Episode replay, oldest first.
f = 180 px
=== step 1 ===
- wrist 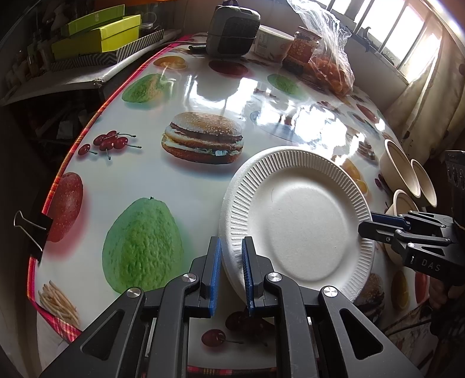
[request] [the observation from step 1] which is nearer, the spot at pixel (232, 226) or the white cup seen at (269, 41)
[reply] The spot at pixel (232, 226), I think.
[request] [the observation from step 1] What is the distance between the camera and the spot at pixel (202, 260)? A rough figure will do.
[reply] I'd estimate 9 centimeters.
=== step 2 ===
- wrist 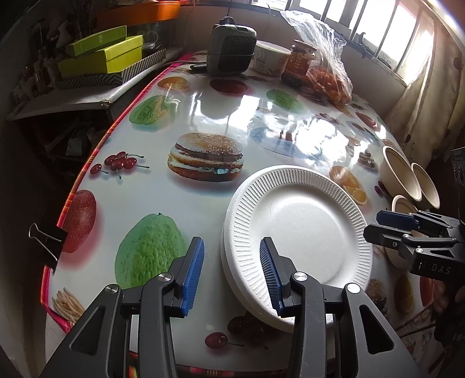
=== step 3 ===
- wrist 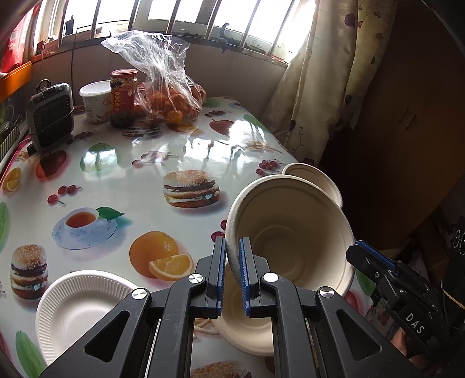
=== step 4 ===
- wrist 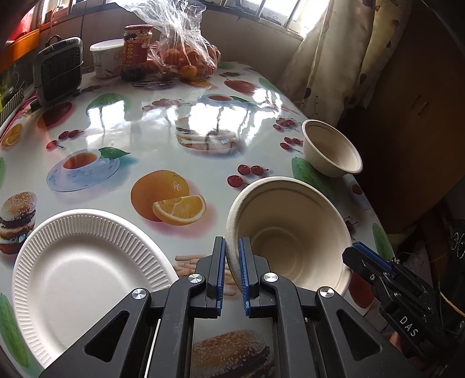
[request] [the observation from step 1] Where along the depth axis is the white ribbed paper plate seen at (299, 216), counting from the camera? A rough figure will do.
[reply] I'd estimate 16 centimeters.
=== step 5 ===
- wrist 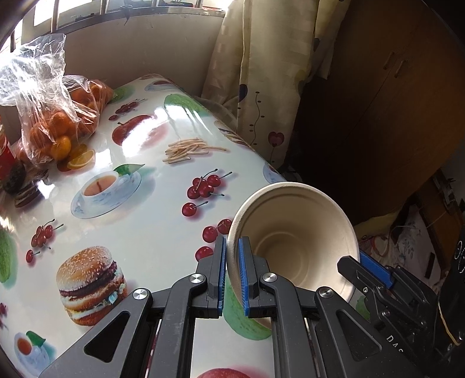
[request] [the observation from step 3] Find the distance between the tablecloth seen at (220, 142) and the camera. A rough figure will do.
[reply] It's about 41 centimeters away.
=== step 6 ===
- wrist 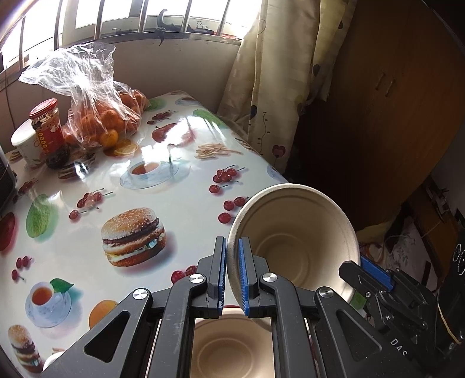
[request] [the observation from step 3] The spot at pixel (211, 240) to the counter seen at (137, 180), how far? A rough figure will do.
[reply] About 16 centimeters, straight-line.
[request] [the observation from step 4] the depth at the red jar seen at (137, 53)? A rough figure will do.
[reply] The red jar seen at (137, 53) sits about 26 centimeters away.
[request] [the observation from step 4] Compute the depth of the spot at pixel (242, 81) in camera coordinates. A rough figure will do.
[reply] 45 centimeters or so.
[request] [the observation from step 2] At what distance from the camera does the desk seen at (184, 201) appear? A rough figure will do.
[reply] About 19 centimeters from the camera.
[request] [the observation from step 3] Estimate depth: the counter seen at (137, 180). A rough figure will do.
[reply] I'd estimate 27 centimeters.
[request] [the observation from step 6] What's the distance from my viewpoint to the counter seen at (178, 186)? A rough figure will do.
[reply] It's roughly 29 centimeters from the lens.
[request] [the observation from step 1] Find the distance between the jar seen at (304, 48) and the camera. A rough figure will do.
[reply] 32 centimeters.
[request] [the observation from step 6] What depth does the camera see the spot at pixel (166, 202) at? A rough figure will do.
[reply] Maybe 27 centimeters.
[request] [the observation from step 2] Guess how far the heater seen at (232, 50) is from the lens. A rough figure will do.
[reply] Its depth is about 32 centimeters.
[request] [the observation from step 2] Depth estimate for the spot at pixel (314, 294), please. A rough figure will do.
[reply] Its depth is about 6 centimeters.
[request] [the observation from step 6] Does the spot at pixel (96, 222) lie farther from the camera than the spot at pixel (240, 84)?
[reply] no
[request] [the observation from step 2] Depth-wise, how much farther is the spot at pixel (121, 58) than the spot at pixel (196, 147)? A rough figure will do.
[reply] Roughly 8 centimeters farther from the camera.
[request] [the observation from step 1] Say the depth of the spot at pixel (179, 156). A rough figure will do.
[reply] Depth: 18 centimeters.
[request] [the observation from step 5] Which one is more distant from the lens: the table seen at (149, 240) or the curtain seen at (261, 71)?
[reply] The more distant is the curtain.
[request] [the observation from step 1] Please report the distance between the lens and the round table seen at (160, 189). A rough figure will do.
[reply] Close to 16 centimeters.
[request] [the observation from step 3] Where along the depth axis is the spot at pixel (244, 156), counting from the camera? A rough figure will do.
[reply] The camera is 40 centimeters from the spot at pixel (244, 156).
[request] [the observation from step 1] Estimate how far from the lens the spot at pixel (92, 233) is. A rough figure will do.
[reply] Roughly 13 centimeters from the viewpoint.
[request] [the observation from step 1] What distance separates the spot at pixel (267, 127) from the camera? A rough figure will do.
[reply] It's 24 centimeters away.
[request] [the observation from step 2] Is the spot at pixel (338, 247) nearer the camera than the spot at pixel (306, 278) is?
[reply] no
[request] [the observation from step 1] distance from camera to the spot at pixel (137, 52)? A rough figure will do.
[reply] About 33 centimeters.
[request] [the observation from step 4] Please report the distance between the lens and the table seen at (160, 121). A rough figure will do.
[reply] Roughly 25 centimeters.
